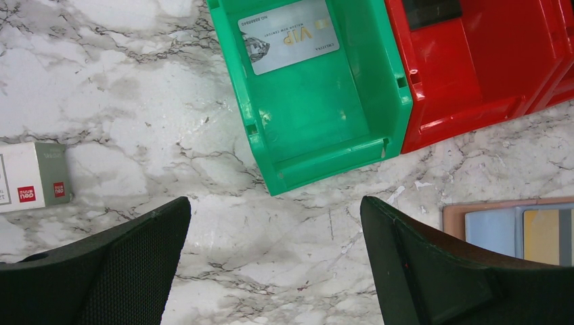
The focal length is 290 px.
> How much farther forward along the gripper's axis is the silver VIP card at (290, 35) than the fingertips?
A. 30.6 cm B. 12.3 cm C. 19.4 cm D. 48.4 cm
C.
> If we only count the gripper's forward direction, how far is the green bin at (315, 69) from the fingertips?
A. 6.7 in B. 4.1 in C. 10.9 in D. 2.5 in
A.
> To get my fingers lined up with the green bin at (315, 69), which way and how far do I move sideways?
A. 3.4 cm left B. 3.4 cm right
B.
